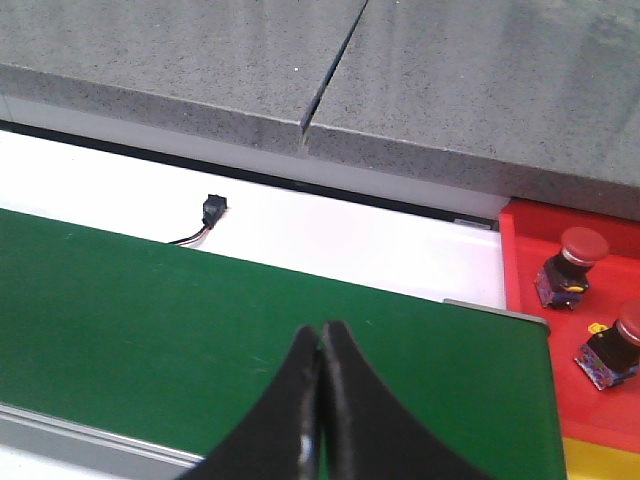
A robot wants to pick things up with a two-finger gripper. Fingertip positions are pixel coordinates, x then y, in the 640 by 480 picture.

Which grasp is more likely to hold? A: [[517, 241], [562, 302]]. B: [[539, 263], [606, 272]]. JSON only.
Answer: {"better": "B", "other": "slips"}

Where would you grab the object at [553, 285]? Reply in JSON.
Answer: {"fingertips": [[539, 248], [605, 283]]}

